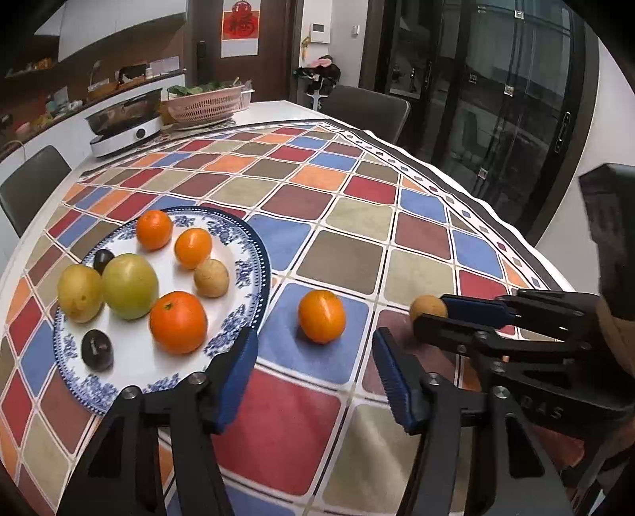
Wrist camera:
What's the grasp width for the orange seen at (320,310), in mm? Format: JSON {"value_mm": 30}
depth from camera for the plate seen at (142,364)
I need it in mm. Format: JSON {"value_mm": 127}
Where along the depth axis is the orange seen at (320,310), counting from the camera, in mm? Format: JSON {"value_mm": 146}
